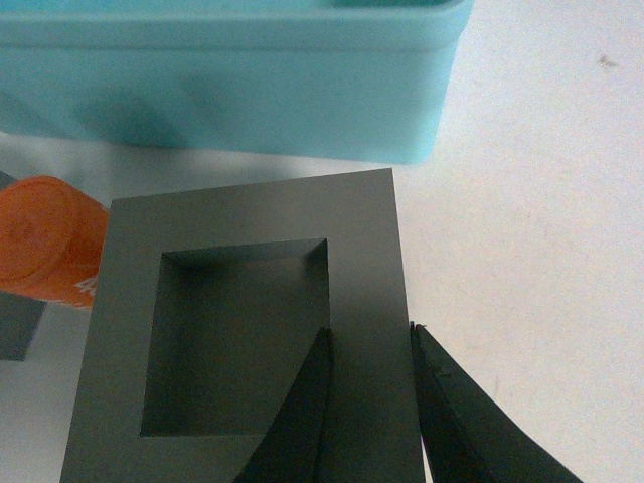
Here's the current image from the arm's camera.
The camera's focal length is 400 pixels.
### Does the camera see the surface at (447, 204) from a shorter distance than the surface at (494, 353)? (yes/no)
No.

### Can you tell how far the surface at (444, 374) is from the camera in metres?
0.079 meters.

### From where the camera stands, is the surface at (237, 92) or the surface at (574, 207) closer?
The surface at (237, 92).

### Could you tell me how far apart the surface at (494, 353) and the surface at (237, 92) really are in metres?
0.162 meters.

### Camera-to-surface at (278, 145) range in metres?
0.216 meters.

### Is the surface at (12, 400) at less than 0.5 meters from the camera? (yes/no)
Yes.

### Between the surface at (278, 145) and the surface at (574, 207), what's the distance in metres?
0.153 meters.

